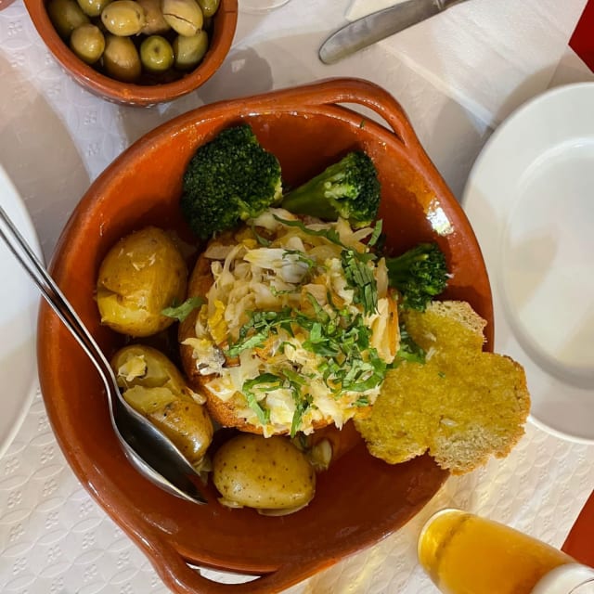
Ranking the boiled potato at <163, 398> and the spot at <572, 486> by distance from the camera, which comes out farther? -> spot at <572, 486>
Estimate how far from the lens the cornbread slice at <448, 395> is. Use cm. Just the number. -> 65.2
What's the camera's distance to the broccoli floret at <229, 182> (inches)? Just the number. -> 23.6
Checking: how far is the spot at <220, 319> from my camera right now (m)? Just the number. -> 0.579
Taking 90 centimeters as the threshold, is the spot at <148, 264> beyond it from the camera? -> no
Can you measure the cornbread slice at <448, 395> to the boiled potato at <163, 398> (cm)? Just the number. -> 18.3
